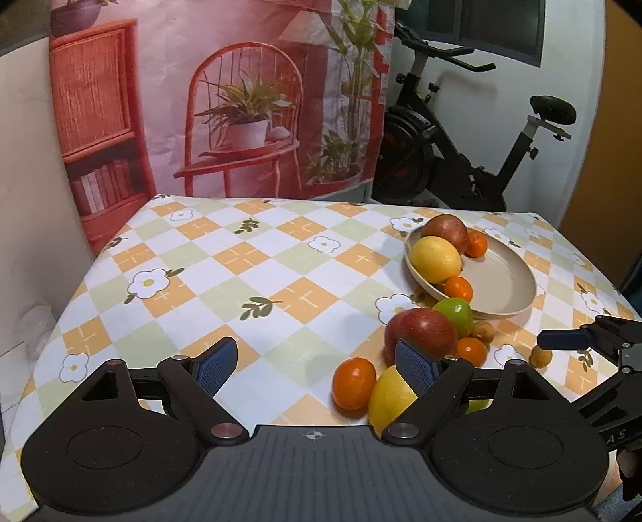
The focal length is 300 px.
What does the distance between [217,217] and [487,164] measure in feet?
4.568

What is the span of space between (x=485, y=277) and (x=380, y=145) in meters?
1.115

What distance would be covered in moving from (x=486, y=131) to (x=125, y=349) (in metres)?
1.617

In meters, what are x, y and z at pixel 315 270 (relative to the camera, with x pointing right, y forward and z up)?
(0.001, 0.366, 0.001)

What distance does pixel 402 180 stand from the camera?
1.406 meters

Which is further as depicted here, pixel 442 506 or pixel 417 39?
pixel 417 39

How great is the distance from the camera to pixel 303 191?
112.0 centimetres

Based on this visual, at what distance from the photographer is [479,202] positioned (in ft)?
3.840

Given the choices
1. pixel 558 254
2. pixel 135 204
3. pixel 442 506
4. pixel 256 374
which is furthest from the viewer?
pixel 135 204

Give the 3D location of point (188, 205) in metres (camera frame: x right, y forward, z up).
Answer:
(-0.227, 0.496, 0.119)

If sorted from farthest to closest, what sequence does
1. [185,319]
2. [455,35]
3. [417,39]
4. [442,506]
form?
[455,35] > [417,39] > [185,319] > [442,506]

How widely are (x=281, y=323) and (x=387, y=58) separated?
4.185 feet

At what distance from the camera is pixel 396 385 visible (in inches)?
7.47

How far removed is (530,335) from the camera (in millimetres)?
287

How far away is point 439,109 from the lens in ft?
4.401

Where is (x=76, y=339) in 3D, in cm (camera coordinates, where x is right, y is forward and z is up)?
(-26.2, 24.5, -7.5)

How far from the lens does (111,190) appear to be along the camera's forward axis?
0.587 meters

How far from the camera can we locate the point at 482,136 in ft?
4.044

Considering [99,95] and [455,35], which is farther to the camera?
[455,35]

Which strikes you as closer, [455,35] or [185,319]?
[185,319]

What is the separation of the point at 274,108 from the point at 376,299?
0.761 meters

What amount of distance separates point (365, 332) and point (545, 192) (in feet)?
4.715

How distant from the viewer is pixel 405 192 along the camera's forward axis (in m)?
1.431
